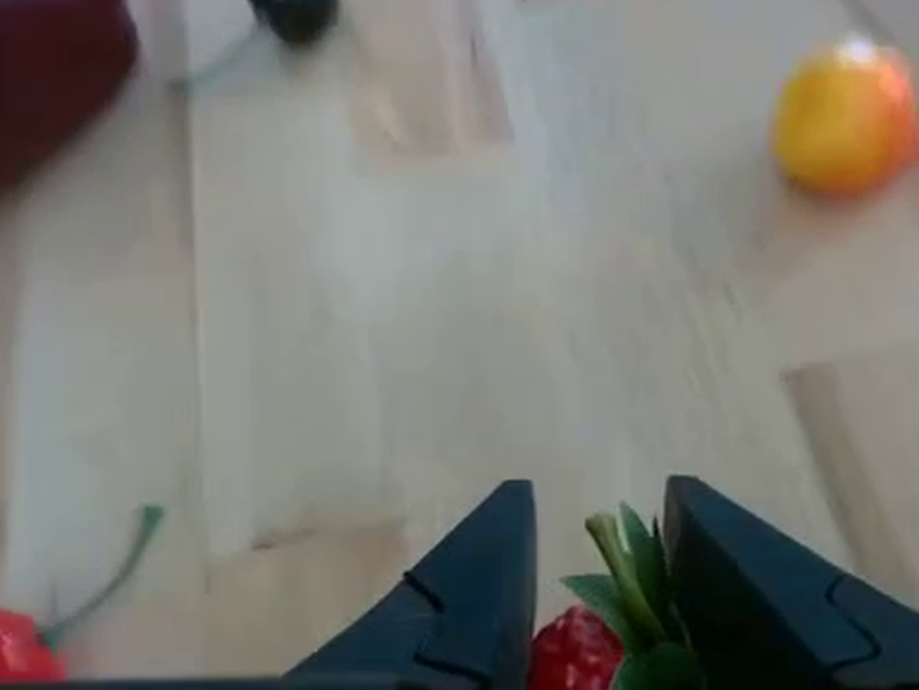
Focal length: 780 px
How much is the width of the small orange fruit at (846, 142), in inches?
Roughly 1.2 in
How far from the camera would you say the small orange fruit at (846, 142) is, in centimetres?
Roughly 17.1 cm
